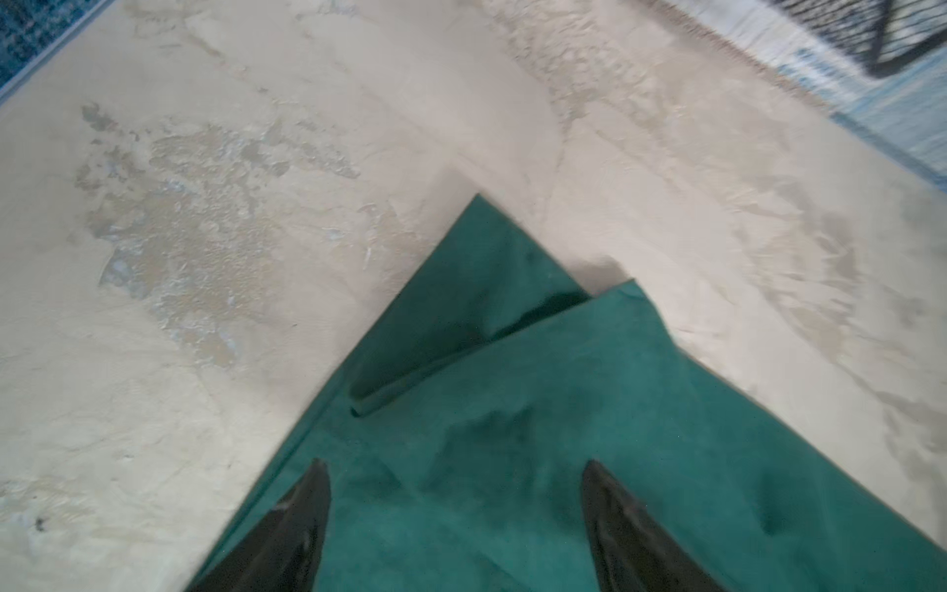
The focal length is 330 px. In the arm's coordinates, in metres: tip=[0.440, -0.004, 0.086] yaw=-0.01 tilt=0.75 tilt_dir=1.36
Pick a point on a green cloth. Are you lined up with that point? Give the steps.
Green cloth: at (508, 377)
Spot straight below the gripper: (427, 441)
Gap right in the image ~ 0.040 m
Gap up in the image ~ 0.026 m
Image right, in the arm's axes = (cos(yaw), sin(yaw)) = (cos(-0.01), sin(-0.01)) = (1.000, -0.010)
Image up, in the arm's axes = (-sin(yaw), cos(yaw)) = (0.010, 1.000)
Move = gap right * image right + gap up * image up = 0.040 * (1.000, -0.010) + 0.026 * (0.010, 1.000) = (0.040, 0.026) m
Target = tip + move = (0.440, -0.004) + (0.040, 0.026) = (0.480, 0.022) m
Length of the move = sqrt(0.040**2 + 0.026**2) = 0.048 m
Lined up (within 0.02 m)? 0.048 >= 0.02, so no
